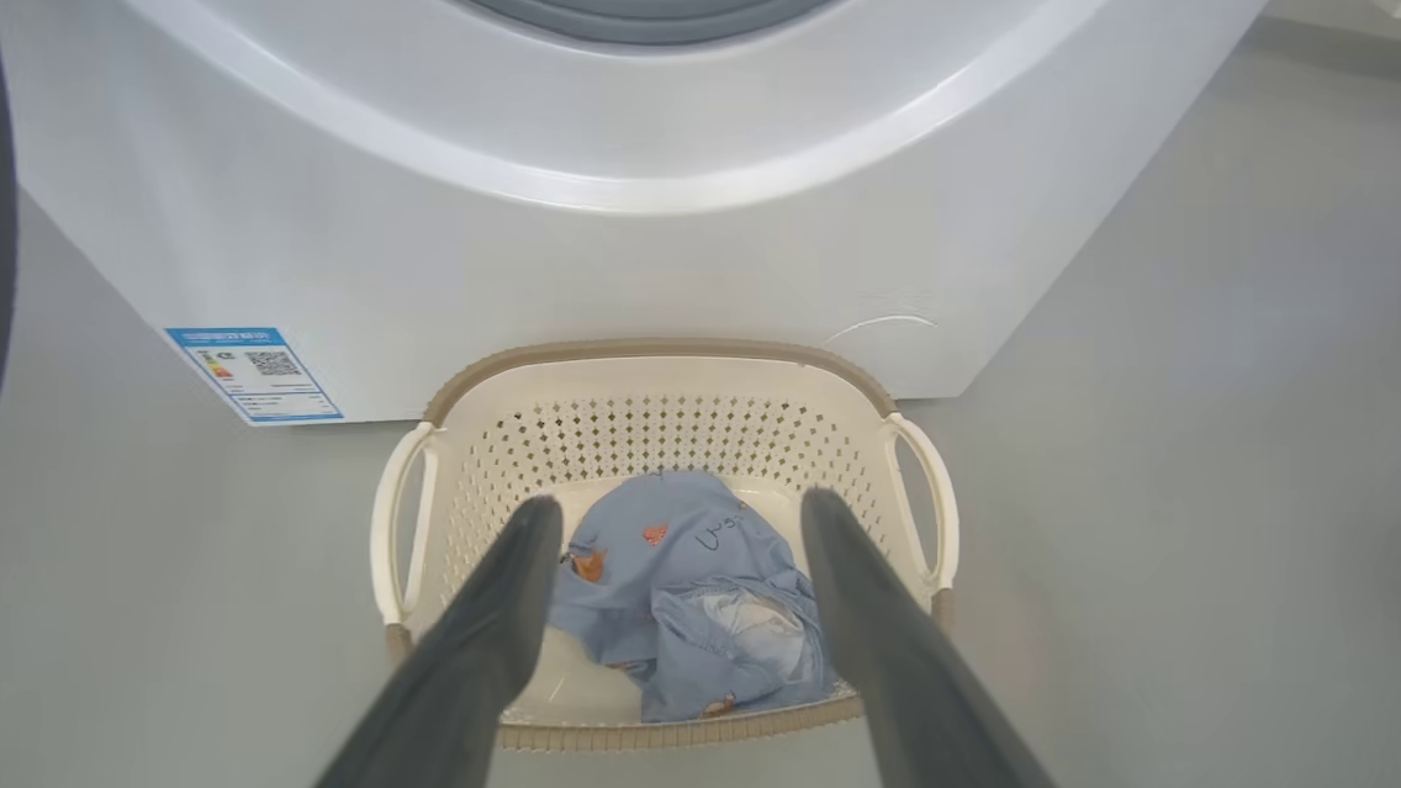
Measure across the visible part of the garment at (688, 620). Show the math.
Physical size: about 13.2 cm
Edges: (631, 676), (779, 535)
Size in pixels = sqrt((779 - 631)^2 + (676 - 535)^2) = 204 px
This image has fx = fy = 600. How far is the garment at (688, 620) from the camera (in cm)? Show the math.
Distance = focal length * physical size / size in pixels = 600 * 13.2 / 204 = 38.8 cm
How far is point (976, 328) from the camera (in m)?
0.43
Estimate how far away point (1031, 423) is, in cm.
53.8
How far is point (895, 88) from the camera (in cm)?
28.8
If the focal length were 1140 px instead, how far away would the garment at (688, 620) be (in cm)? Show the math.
Distance = focal length * physical size / size in pixels = 1140 * 13.2 / 204 = 73.8 cm
